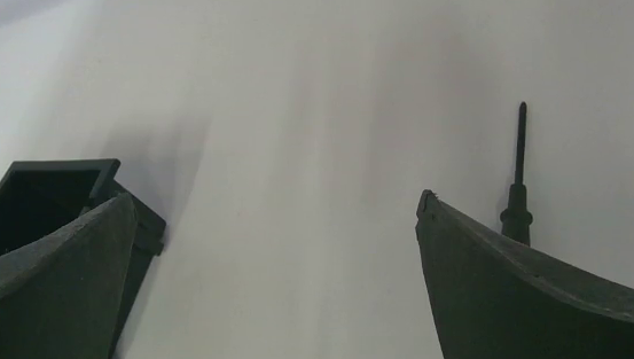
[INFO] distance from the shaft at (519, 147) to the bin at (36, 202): 35 centimetres
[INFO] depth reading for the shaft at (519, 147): 30 centimetres
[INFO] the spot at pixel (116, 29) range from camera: 58 centimetres
